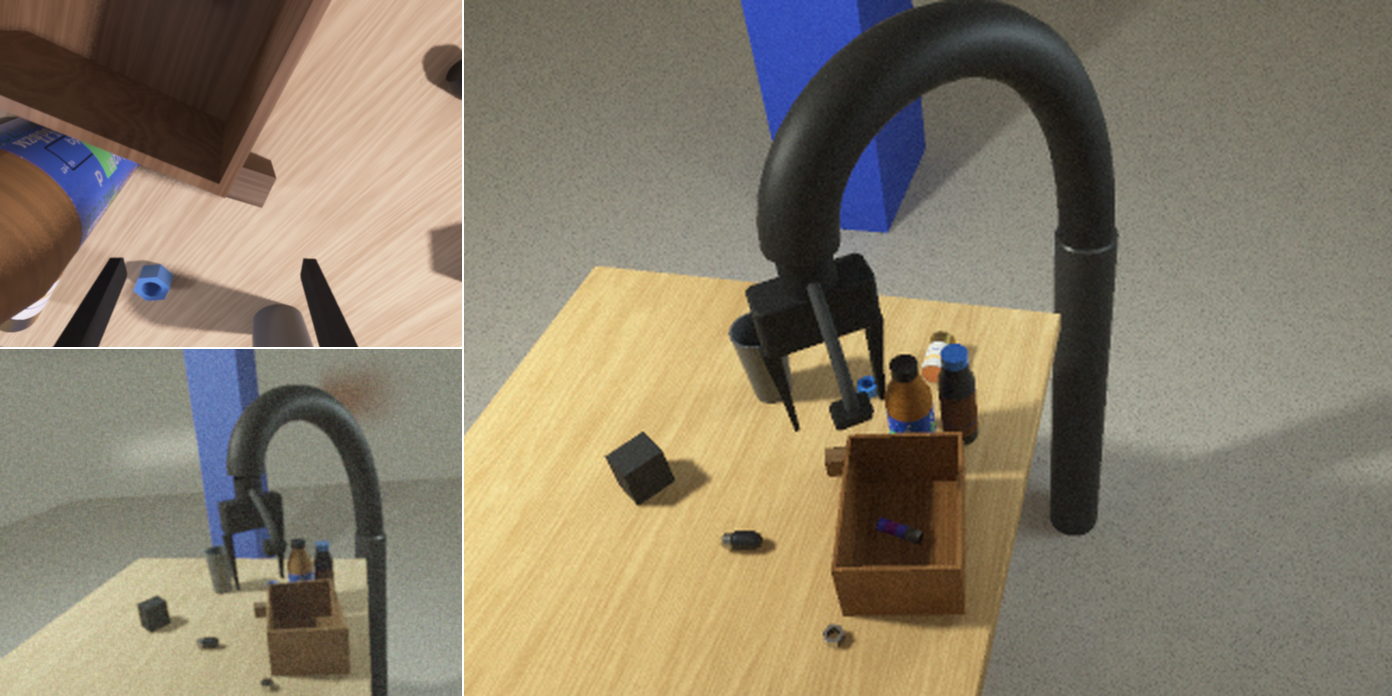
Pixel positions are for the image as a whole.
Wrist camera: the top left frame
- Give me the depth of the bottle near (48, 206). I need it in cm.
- 7.8 cm
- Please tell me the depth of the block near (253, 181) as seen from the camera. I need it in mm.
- 159 mm
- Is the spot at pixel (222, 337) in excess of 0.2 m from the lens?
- yes
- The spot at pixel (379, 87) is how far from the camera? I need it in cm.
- 16.0 cm
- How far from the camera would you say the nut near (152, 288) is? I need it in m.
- 0.227 m
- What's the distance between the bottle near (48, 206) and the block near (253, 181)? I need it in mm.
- 104 mm
